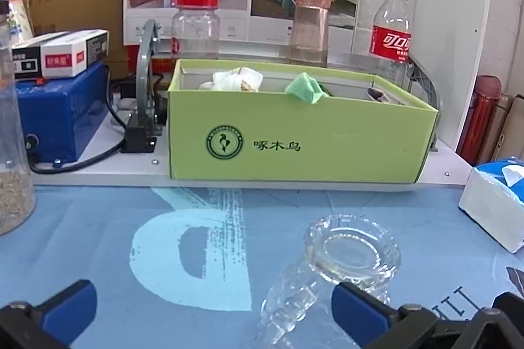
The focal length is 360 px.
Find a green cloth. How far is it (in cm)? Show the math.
Location: (306, 90)
Endpoints: (293, 79), (317, 102)
Apparent span = √((317 - 293)² + (102 - 79)²) = 33 px
Physical span ≈ 2.8 cm
Depth = focal length · physical span / apparent span = 360 · 2.8 / 33 = 30.5 cm
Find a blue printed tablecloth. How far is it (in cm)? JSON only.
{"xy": [90, 243], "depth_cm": 28.7}
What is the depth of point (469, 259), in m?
0.28
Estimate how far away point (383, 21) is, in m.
0.45
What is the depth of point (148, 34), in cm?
44.0
